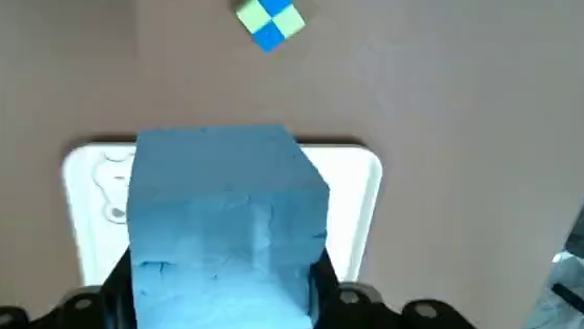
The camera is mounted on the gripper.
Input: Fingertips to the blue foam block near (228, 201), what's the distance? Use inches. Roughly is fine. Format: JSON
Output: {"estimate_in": 2}
